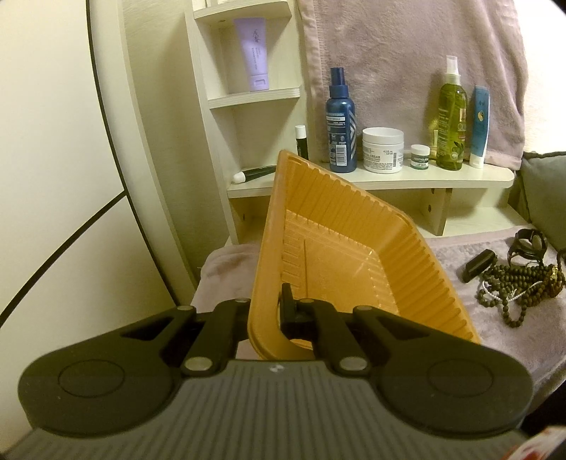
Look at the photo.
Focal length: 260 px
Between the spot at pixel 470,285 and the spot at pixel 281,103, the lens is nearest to the spot at pixel 470,285.
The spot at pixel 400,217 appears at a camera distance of 13.3 inches.
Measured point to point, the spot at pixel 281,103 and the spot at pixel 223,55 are 4.9 inches apart.
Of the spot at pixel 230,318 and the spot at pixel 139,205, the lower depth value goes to the spot at pixel 230,318.
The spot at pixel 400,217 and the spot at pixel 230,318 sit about 12.4 inches from each other.
